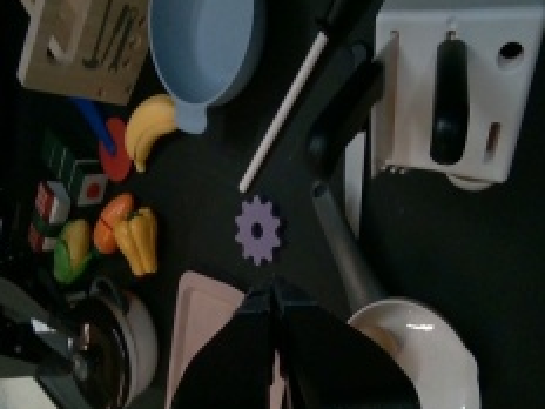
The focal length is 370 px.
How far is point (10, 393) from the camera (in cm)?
224.5
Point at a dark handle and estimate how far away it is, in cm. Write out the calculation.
Location: (447, 102)
Edges: (447, 164), (456, 39)
Size in the image = √((456 − 447)² + (164 − 39)²) = 125 px
Physical size ≈ 5.0 cm
Depth = focal length × physical size / size in the image = 370 × 5.0 / 125 = 14.8 cm
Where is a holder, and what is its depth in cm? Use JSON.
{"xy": [475, 69], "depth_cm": 16.7}
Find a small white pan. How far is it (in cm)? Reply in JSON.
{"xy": [412, 365], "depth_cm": 31.4}
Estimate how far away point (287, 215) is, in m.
0.358
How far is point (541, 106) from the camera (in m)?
0.252
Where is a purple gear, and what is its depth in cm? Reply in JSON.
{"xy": [259, 233], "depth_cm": 37.4}
